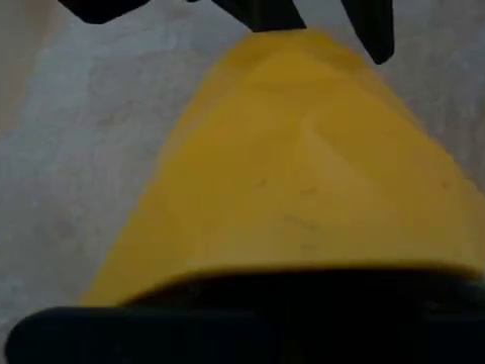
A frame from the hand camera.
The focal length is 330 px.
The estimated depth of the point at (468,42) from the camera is 8.8 in.
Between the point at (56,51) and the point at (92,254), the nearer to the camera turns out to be the point at (92,254).
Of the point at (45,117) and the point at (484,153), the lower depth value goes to the point at (484,153).
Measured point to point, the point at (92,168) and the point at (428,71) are 8.4 in apart.
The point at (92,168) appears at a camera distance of 7.2 in.
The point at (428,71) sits 8.2 in from the camera.
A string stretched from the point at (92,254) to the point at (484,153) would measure 7.7 in.
